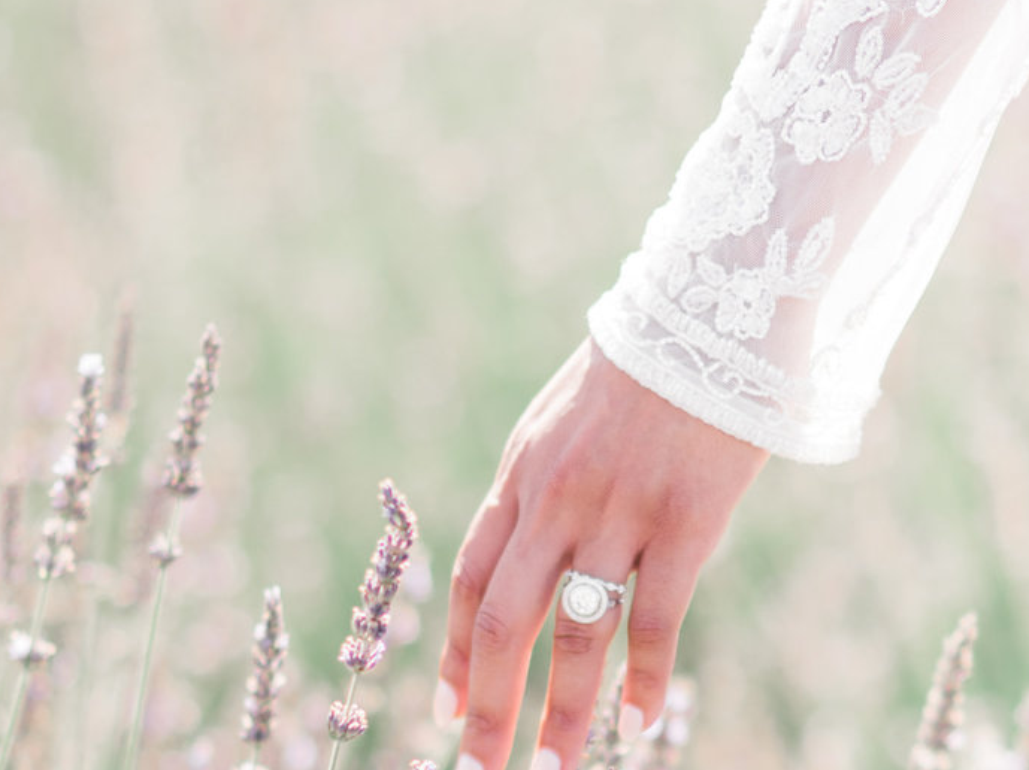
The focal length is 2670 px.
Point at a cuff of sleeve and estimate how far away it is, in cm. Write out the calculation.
Position in the image: (710, 397)
Opposite edges: (589, 326), (847, 463)
Apparent size = √((847 − 589)² + (463 − 326)²) = 292 px
True size ≈ 10.0 cm
Depth = focal length × true size ÷ apparent size = 2670 × 10.0 ÷ 292 = 91.4 cm
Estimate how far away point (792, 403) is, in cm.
92.5
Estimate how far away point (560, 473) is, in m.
0.919
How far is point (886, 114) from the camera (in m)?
0.907
